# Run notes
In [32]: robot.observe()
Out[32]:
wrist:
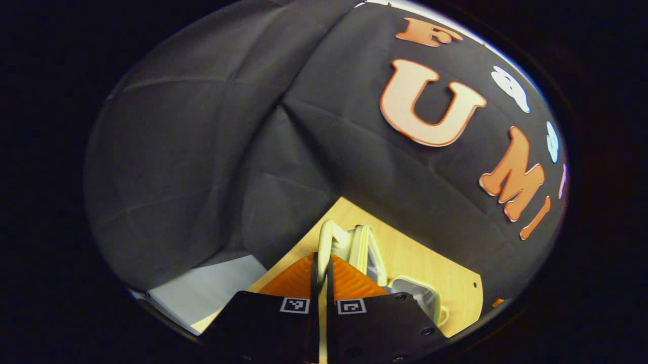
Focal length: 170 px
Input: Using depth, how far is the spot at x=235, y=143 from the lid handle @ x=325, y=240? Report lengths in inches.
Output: 21 inches
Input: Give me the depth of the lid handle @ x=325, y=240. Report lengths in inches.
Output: 6 inches
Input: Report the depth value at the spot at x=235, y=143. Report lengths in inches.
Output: 20 inches
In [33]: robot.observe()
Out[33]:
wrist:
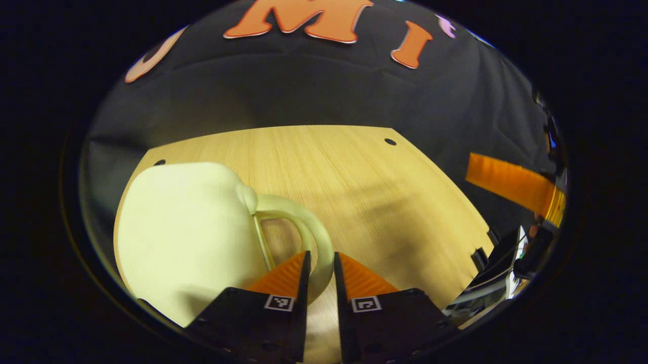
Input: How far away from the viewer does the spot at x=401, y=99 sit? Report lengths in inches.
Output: 22 inches
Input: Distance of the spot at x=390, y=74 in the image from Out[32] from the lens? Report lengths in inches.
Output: 15 inches
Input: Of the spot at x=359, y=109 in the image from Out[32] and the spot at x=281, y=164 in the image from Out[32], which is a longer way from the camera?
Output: the spot at x=281, y=164 in the image from Out[32]
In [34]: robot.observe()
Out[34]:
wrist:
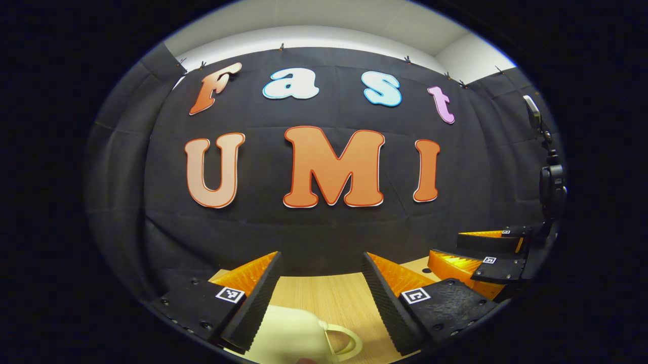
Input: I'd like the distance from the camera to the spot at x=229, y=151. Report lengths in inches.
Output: 19 inches
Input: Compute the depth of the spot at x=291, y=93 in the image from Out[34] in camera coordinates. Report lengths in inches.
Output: 19 inches
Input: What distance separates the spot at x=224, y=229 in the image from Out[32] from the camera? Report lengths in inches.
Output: 27 inches
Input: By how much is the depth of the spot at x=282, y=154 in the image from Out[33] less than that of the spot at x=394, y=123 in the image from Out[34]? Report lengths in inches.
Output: 3 inches
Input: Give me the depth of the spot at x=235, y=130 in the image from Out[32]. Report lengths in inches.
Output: 18 inches
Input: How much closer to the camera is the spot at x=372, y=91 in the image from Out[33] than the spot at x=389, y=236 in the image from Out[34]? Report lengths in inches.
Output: 4 inches
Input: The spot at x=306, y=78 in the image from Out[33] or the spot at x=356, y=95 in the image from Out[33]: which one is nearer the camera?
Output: the spot at x=306, y=78 in the image from Out[33]
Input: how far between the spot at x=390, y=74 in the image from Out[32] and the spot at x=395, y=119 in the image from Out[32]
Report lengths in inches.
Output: 7 inches
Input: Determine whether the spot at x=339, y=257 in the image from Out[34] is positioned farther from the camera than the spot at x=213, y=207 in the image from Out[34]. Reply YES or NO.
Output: YES
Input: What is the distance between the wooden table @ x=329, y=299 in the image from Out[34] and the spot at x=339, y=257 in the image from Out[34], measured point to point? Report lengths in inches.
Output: 8 inches
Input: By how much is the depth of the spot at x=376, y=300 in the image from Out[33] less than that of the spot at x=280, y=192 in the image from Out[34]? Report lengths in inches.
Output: 18 inches
